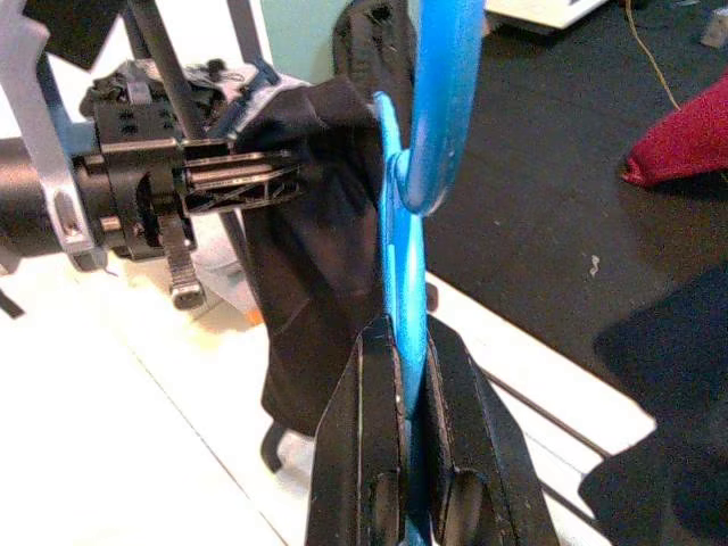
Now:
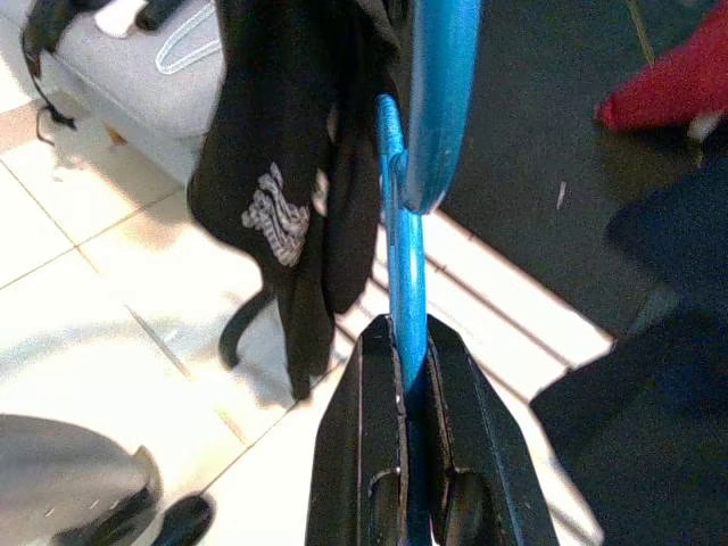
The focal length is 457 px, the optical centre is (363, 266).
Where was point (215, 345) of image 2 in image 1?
[258, 449]
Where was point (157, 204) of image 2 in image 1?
[208, 313]
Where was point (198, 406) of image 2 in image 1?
[245, 511]
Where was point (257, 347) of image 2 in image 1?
[297, 452]
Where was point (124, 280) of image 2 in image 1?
[179, 389]
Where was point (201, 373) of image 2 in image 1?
[247, 477]
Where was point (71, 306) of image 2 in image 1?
[134, 417]
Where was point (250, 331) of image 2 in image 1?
[291, 432]
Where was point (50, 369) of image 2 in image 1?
[116, 479]
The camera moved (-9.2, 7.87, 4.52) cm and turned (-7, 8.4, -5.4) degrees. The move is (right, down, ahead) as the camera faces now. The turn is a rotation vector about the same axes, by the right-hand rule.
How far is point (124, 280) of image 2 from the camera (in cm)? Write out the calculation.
In image 1: (179, 389)
Lens distortion: small
With the camera's turn undone = (179, 389) rotated by (7, -8.4, 5.4) degrees = (92, 316)
Disparity in y = 316 - 280 = 36 px
Pixels from centre = 316 - 266 = 50 px
Depth = (focal length * move down - pixels from centre * move ahead) / disparity = (457 * 7.87 - 50 * 4.52) / 36 = (3596.59 - 226) / 36 = 3370.59 / 36 = 93.6 cm
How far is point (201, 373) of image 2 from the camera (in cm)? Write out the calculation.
In image 1: (247, 477)
Lens distortion: small
With the camera's turn undone = (247, 477) rotated by (7, -8.4, 5.4) degrees = (163, 407)
Disparity in x = 163 - 201 = -38 px
Pixels from centre = 163 - 363 = -200 px
Depth = (focal length * move right - pixels from centre * move ahead) / disparity = (457 * (-9.2) - (-200) * 4.52) / (-38) = (-4204.4 - (-904)) / (-38) = -3300.4 / (-38) = 86.9 cm
